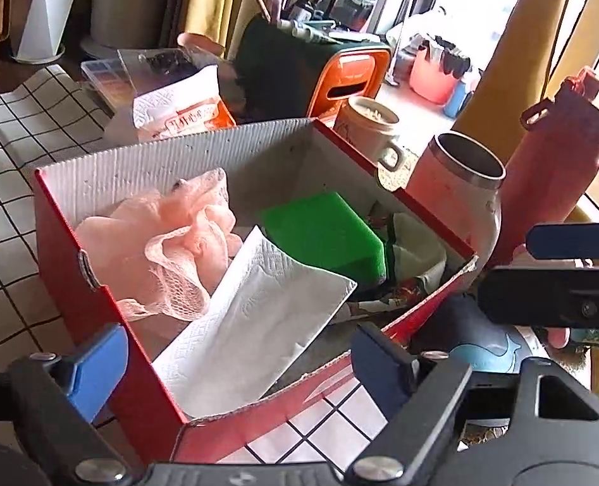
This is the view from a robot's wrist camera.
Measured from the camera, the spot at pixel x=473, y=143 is 0.491 meters away.
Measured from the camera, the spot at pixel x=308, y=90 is 0.557 meters away.
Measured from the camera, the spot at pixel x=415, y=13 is 2.697 meters away.
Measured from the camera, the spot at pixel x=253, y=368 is 0.268 meters away.
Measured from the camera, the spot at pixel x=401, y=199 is 0.408 meters away.
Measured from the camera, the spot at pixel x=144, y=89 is 0.519 meters away.
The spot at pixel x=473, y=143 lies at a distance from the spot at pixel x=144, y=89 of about 0.383 meters.
